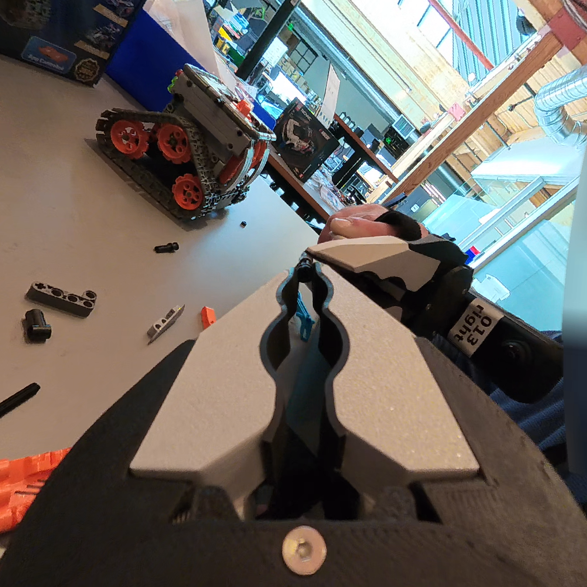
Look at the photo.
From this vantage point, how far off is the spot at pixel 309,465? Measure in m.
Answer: 0.216 m
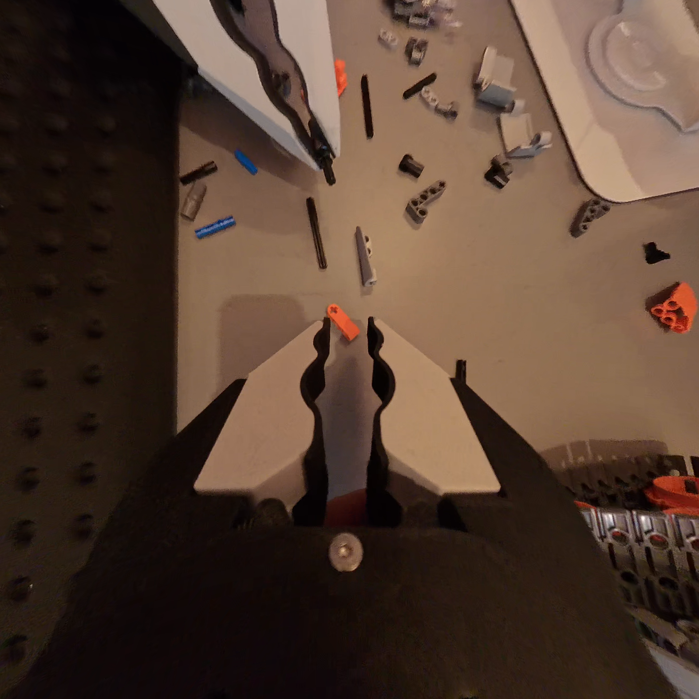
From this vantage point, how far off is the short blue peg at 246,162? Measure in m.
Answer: 0.183 m
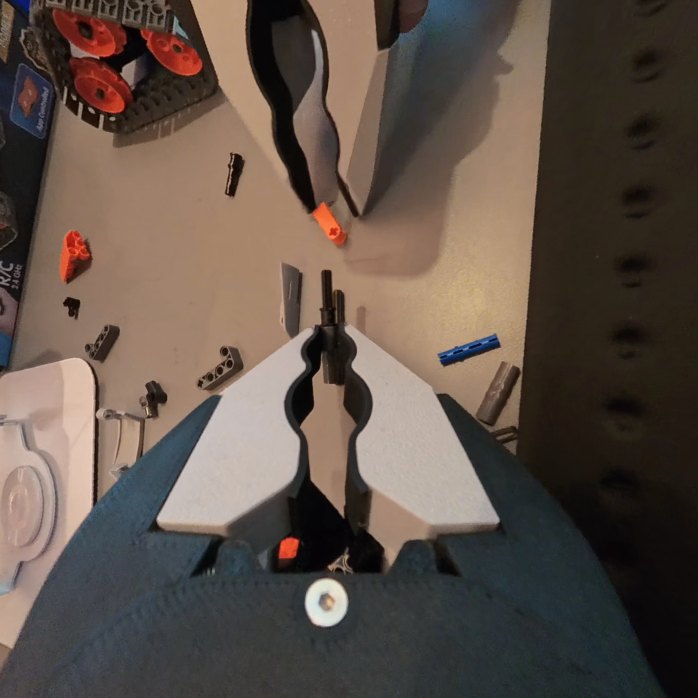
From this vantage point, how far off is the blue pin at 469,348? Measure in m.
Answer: 0.143 m
